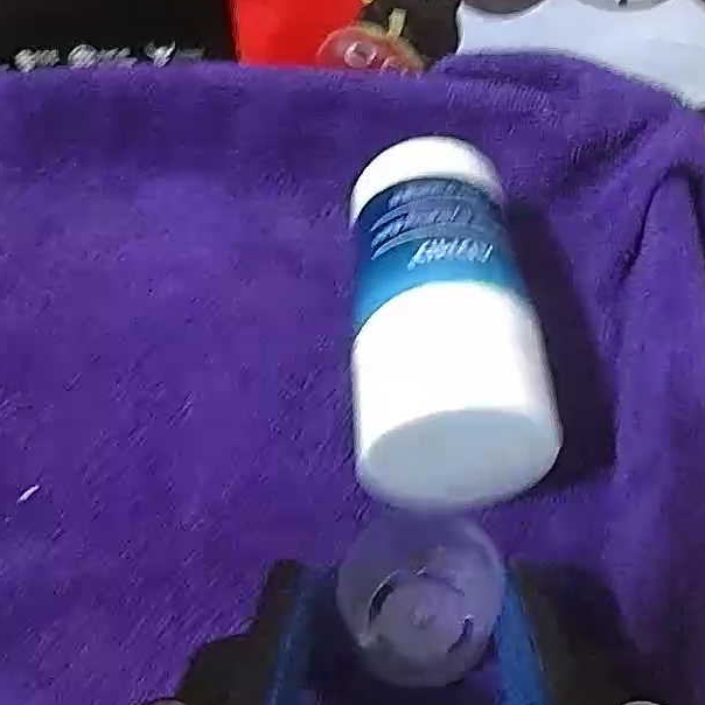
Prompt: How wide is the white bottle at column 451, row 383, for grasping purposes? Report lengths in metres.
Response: around 0.034 metres

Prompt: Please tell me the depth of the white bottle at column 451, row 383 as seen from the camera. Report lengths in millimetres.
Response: around 117 millimetres

